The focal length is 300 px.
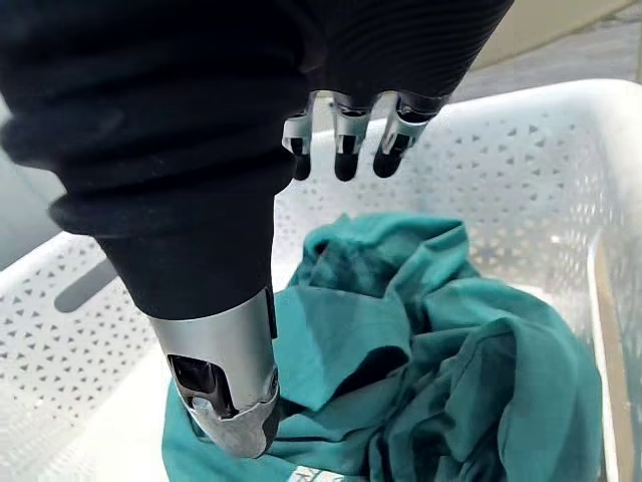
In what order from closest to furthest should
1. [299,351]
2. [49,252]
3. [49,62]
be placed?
[49,62] → [299,351] → [49,252]

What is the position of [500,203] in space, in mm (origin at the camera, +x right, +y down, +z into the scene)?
(132, -35, 217)

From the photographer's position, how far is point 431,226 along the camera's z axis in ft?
0.73

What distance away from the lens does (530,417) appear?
0.354 ft

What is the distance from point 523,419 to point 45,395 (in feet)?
1.04

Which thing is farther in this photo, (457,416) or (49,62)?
(457,416)

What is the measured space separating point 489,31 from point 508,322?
11.2cm

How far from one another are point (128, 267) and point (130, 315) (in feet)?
0.90

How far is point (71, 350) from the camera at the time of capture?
253 mm

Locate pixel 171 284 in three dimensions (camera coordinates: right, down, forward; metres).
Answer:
(-0.029, 0.006, 0.060)

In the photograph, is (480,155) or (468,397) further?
(480,155)

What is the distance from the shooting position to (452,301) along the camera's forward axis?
18.7 cm

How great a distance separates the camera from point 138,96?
0.04m

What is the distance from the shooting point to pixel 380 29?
0.07 metres

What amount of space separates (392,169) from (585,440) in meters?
0.14

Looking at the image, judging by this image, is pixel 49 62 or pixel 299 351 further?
pixel 299 351

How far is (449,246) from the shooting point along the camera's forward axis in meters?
0.21

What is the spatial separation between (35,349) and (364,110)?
0.30 metres

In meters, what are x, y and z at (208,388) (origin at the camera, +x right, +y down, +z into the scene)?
(-0.025, 0.032, 0.070)

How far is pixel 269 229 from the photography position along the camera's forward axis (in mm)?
64

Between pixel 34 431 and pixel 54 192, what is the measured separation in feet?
0.86

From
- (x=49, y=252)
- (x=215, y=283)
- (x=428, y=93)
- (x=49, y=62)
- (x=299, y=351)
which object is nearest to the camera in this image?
(x=49, y=62)

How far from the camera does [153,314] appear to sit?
6.6 centimetres
